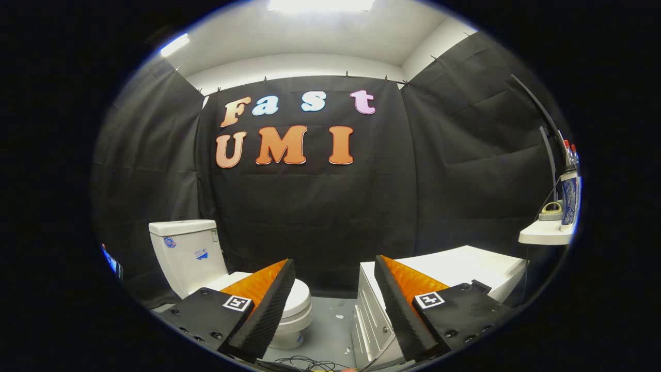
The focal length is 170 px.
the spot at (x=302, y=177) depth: 1.2m
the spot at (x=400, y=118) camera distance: 1.2m
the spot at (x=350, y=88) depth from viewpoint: 1.3m
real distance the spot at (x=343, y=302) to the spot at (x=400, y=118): 1.7m
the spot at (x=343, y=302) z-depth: 1.0m
